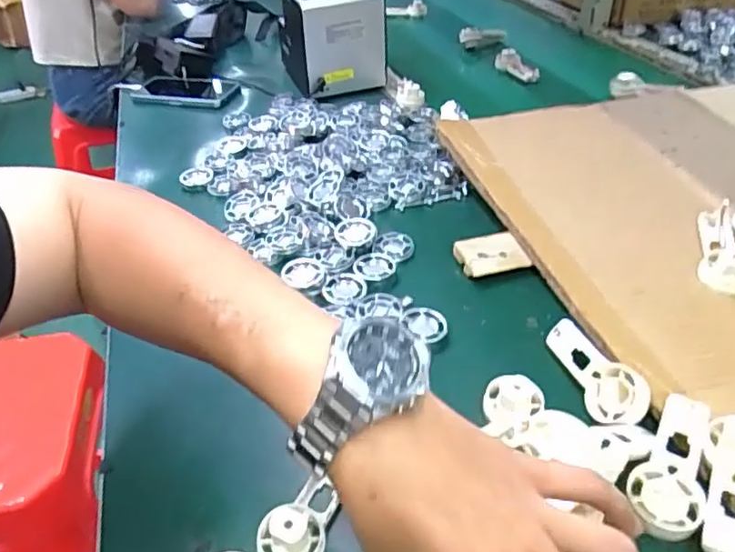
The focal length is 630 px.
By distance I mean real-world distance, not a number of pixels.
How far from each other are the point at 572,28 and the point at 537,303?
891 millimetres

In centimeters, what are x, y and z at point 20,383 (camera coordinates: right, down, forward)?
(-48.9, 15.0, 85.7)

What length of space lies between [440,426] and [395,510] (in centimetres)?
4.4

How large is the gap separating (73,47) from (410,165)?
1051mm

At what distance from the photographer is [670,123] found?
75.3 centimetres

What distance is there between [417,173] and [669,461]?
0.397 m

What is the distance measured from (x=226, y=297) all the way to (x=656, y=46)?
1.055 metres

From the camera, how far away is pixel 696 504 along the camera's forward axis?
1.293 ft

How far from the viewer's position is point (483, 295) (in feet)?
1.843

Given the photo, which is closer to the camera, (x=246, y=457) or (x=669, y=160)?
(x=246, y=457)

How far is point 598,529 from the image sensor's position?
304 millimetres

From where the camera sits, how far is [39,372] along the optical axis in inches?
34.27

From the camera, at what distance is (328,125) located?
79.9 centimetres

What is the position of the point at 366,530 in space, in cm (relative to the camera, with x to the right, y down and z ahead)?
(-0.2, 11.2, 29.2)

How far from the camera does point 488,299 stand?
0.557 m

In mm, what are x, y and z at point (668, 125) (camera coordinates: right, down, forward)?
(349, -179, 753)

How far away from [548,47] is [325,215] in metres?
0.800

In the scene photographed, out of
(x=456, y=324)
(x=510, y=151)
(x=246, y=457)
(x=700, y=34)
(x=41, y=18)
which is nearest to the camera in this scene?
(x=246, y=457)

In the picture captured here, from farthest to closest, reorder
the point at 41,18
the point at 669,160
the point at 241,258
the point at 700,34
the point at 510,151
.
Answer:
the point at 41,18 > the point at 700,34 > the point at 510,151 > the point at 669,160 > the point at 241,258

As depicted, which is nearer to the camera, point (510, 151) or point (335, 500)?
point (335, 500)

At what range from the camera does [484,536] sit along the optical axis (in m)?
0.286

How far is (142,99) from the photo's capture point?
942 mm

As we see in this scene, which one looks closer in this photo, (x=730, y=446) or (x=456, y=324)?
(x=730, y=446)
